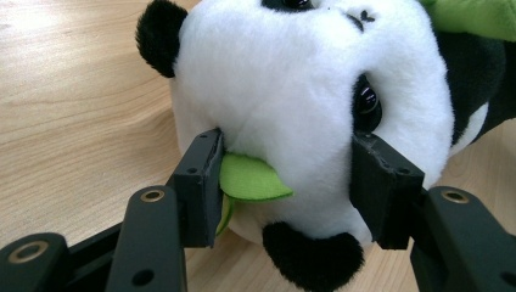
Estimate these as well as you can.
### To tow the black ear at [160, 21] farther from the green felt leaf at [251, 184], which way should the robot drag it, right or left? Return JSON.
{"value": "left"}

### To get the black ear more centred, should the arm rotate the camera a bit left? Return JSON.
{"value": "yes"}

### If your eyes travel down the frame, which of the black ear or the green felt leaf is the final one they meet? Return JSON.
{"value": "the green felt leaf"}

